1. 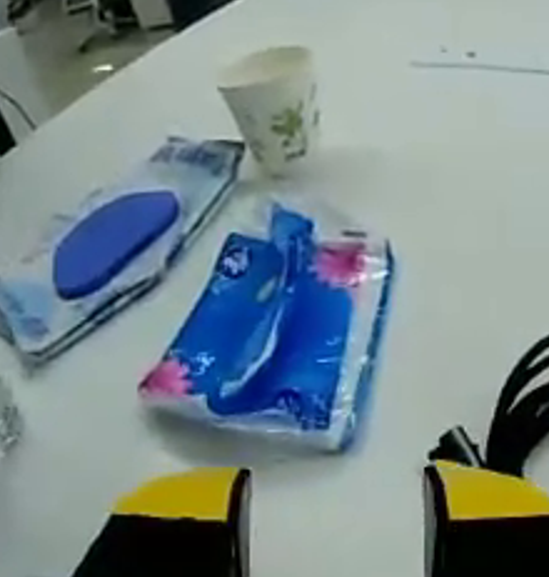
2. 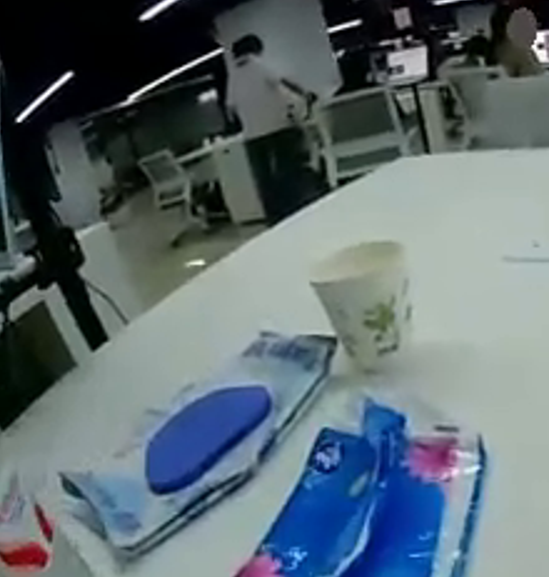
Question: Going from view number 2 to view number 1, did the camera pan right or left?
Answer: Right.

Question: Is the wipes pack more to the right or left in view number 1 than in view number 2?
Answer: Left.

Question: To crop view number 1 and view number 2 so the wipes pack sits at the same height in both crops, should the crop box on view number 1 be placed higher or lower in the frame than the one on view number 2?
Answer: Higher.

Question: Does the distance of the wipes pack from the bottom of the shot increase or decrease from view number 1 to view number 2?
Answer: Decrease.

